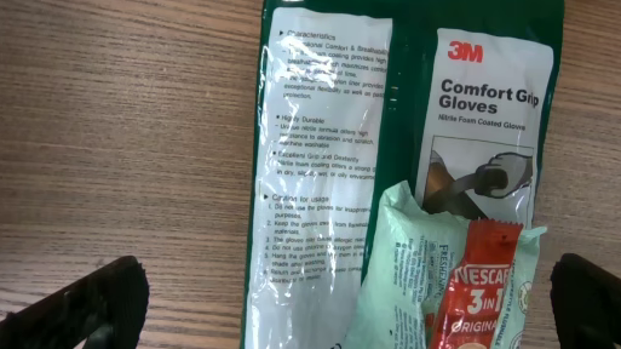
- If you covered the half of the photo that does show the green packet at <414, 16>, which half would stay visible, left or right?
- left
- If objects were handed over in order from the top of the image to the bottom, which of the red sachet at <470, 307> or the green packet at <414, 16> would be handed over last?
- the red sachet
